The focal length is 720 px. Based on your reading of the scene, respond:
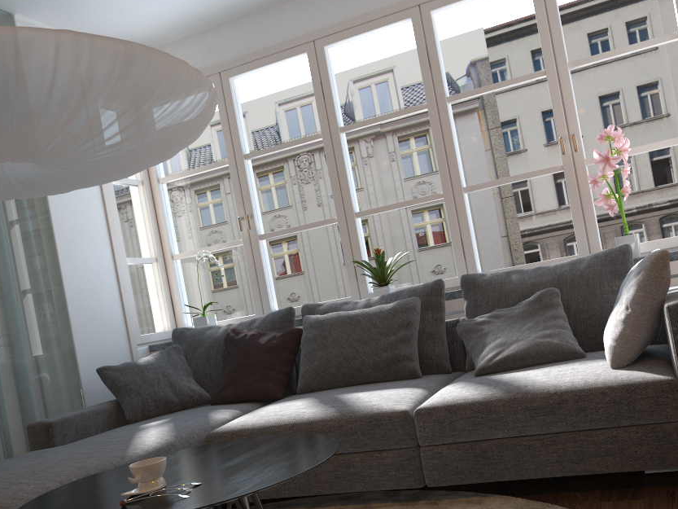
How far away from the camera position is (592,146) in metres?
55.2

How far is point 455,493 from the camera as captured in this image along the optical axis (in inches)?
112

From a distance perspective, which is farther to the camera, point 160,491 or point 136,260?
point 136,260

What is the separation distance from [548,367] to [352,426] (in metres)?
0.83

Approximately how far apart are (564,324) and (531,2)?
2594 cm

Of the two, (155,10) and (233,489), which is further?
(155,10)

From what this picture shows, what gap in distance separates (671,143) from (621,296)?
1.41 metres

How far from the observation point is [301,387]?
3.58 metres

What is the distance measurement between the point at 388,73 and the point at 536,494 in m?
61.0

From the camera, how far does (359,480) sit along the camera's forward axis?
9.14 ft

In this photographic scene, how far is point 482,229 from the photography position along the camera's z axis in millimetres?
58620

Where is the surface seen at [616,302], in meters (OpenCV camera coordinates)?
(1.11, 0.19, 2.82)

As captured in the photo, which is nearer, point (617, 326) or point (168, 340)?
point (617, 326)

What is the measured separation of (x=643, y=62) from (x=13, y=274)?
56.3m

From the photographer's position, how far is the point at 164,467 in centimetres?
178

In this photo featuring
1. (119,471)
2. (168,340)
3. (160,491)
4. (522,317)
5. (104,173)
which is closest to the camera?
(160,491)

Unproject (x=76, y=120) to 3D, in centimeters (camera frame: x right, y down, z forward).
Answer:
(-74, -37, 208)

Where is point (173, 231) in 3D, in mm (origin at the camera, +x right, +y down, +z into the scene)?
(-9449, -1273, 41833)

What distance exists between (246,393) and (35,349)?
116 cm

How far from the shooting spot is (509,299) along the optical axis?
338cm

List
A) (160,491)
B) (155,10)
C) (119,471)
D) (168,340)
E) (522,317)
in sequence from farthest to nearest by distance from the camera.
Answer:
1. (168,340)
2. (155,10)
3. (522,317)
4. (119,471)
5. (160,491)

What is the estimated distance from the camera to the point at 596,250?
3.87m

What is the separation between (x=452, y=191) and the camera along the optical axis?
13.8ft
